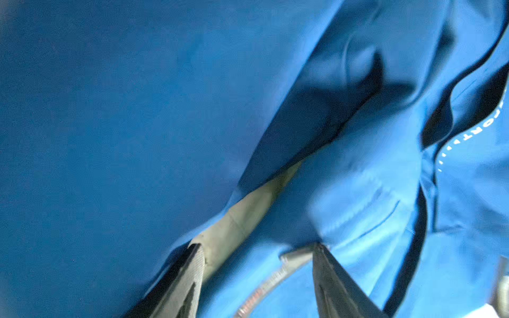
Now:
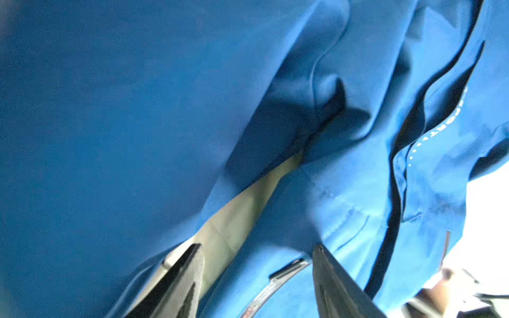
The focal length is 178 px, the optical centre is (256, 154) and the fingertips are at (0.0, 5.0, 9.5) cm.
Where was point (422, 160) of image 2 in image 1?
[454, 168]
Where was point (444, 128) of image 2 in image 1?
[480, 132]
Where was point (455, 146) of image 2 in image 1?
[491, 157]
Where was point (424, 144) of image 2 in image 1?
[455, 149]
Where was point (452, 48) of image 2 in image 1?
[486, 41]
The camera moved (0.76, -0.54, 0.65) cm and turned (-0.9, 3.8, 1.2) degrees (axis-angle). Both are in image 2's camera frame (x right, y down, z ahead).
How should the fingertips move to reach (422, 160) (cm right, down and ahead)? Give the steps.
In image 1: (454, 168)
Lens distortion: small
With the camera's turn undone = (454, 168) rotated by (0.9, -3.8, -1.2) degrees = (429, 161)
Disparity in x = 429 - 422 = 7 px, too small to triangulate
Estimated depth ≈ 15.3 cm
Right of the camera = (x - centre x) * depth / focal length = (422 - 256) * 15.3 / 178 = 14.3 cm
Down from the camera = (y - centre y) * depth / focal length = (160 - 154) * 15.3 / 178 = 0.5 cm
From the fingertips = (right, down, depth) - fingertips = (14.3, 0.5, 15.3) - (0.0, 5.0, 9.5) = (14.3, -4.5, 5.8) cm
Between the fingers? no
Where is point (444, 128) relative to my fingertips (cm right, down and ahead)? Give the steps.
In image 1: (480, 132)
Lens distortion: small
With the camera's turn undone = (480, 132) rotated by (0.9, -3.8, -1.2) degrees = (452, 127)
Disparity in x = 452 - 444 = 8 px, too small to triangulate
Estimated depth ≈ 14.9 cm
Right of the camera ≈ 15.8 cm
Down from the camera ≈ -2.0 cm
From the fingertips = (right, down, depth) - fingertips = (15.8, -2.0, 14.9) - (0.0, 5.0, 9.5) = (15.8, -7.0, 5.4) cm
Between the fingers? no
